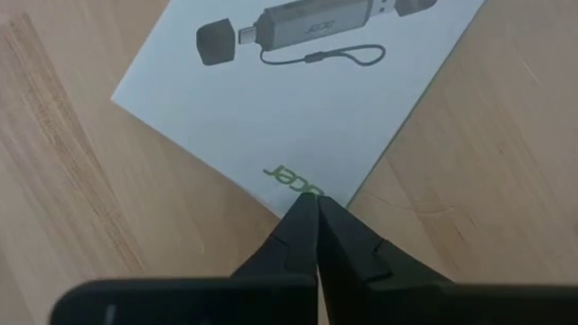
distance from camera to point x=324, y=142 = 0.10 m
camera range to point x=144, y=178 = 0.12 m
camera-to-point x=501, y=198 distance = 0.12 m
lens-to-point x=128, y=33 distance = 0.12 m
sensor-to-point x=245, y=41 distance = 0.10 m
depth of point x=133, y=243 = 0.12 m
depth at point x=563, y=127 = 0.12 m
